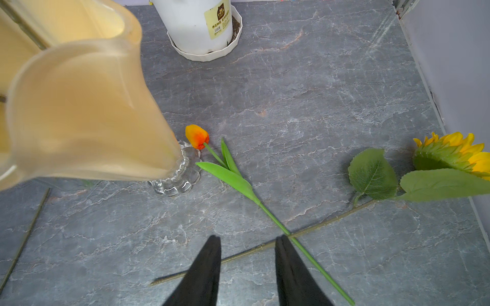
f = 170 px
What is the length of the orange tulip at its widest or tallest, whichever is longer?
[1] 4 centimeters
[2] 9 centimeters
[1] 4 centimeters
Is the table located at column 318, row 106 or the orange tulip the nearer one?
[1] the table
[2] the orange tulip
[2] the orange tulip
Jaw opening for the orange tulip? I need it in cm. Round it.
3 centimeters.
